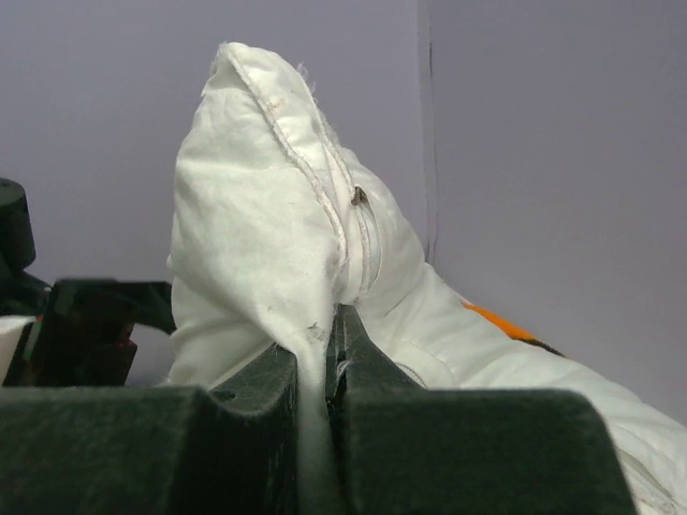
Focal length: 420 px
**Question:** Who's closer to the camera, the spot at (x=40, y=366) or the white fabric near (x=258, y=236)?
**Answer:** The white fabric near (x=258, y=236)

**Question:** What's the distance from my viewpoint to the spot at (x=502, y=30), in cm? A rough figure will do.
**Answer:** 62 centimeters

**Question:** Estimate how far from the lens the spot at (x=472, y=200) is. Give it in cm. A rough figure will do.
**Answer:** 81 centimeters

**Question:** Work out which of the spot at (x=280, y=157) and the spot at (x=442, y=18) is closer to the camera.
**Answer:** The spot at (x=280, y=157)

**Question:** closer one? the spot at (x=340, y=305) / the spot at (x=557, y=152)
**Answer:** The spot at (x=340, y=305)

